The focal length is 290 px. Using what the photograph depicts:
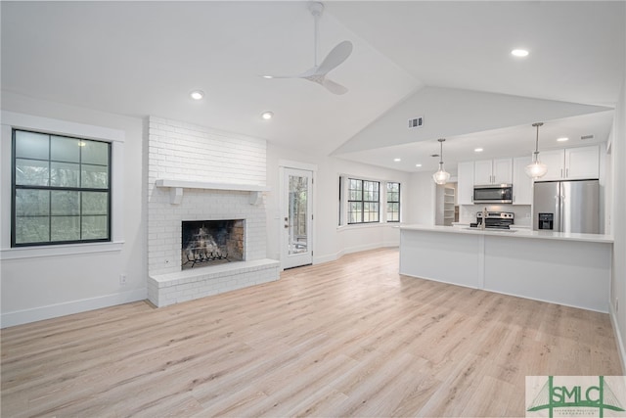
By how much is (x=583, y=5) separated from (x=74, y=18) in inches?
155

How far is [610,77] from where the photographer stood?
8.87 feet

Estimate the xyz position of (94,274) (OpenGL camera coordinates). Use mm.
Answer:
(-2841, -852, -3826)

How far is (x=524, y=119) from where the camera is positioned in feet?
13.0

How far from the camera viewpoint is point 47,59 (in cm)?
299

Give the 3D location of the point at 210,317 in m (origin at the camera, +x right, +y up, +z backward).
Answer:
(-1.21, -1.29, -3.50)

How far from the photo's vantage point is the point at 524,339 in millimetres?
2910

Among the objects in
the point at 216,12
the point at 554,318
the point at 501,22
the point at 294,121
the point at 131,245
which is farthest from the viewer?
the point at 294,121

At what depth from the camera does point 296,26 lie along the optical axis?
10.3 feet

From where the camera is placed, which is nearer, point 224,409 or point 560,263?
point 224,409

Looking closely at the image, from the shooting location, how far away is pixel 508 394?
6.78 ft

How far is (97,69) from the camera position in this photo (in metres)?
3.23

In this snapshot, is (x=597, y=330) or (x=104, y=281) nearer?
(x=597, y=330)

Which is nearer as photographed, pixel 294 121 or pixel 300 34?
pixel 300 34

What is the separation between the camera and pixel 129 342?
2.90 metres

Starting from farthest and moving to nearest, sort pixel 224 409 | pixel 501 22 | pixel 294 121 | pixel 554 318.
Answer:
pixel 294 121
pixel 554 318
pixel 501 22
pixel 224 409

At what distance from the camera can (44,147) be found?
3539mm

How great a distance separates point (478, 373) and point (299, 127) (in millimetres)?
4344

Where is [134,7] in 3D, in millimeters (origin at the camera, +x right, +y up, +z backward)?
(-1577, 1780, -2602)

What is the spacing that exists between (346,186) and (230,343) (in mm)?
5726

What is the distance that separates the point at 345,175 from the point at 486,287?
4232mm

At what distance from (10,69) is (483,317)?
5.81m

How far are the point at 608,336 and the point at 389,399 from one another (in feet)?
8.71
